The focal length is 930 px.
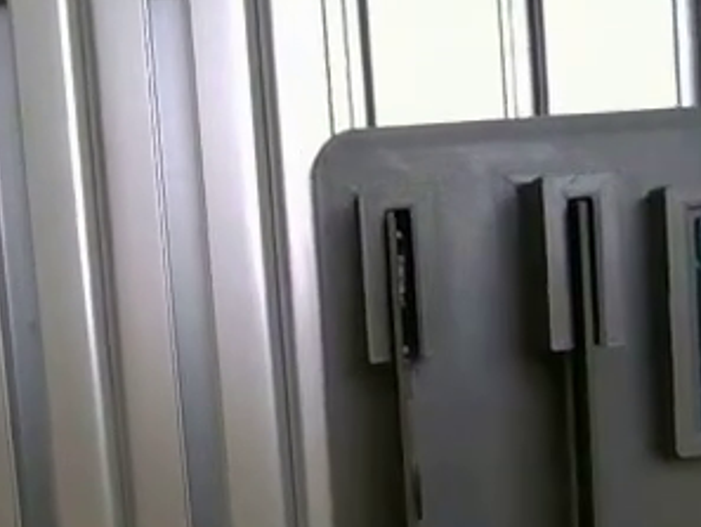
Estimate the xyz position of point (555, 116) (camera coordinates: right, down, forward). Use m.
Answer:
(0.045, -0.032, 0.209)

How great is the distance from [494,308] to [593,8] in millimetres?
72

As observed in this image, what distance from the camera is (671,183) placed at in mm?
208

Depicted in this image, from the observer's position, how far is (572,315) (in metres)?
0.185

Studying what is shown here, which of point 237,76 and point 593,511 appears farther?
point 237,76

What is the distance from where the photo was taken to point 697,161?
20.8cm

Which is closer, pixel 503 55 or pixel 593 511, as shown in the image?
pixel 593 511

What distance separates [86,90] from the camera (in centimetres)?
21.6

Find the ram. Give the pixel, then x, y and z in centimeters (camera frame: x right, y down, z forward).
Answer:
[409, 450], at (1.2, 3.9, 19.2)

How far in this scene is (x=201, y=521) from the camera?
212 mm

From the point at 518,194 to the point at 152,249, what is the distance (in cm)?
8.3

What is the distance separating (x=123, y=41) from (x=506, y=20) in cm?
8.7

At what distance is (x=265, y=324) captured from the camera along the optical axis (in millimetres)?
213

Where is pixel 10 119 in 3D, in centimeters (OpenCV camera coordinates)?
(-7.8, -3.3, 21.6)

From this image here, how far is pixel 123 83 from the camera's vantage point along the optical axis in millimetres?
215

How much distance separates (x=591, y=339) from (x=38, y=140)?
13.0 cm

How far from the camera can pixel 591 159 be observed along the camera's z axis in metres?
0.208
